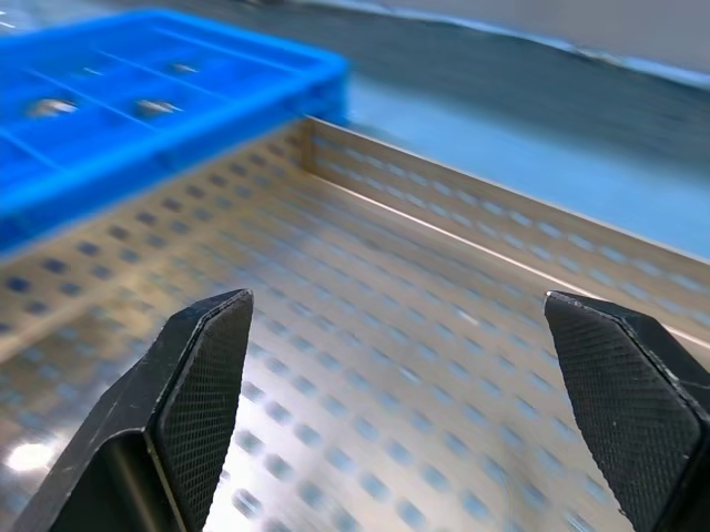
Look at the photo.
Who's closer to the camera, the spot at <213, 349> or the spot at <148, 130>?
The spot at <213, 349>
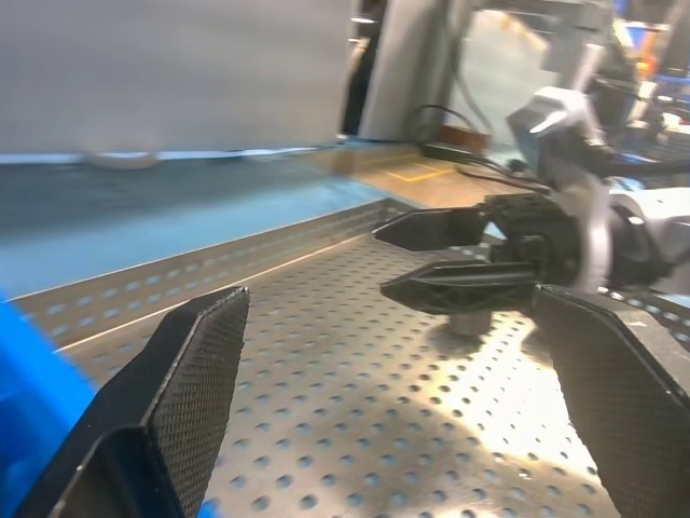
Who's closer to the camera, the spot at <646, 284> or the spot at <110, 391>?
The spot at <110, 391>
